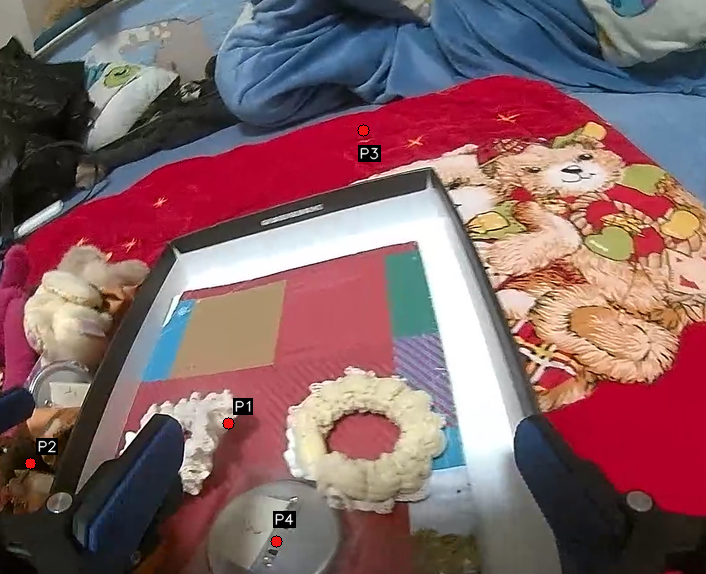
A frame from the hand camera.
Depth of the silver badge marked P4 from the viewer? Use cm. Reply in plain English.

The silver badge marked P4 appears at a camera distance of 11.9cm.

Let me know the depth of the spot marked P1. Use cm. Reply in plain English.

Measured from the camera, the spot marked P1 is 16.3cm away.

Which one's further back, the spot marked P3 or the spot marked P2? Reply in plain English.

Looking at the spot marked P3 and the spot marked P2, the one further back is the spot marked P3.

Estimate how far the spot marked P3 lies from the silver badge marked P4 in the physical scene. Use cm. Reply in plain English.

The direct distance between the silver badge marked P4 and the spot marked P3 works out to 45.8cm.

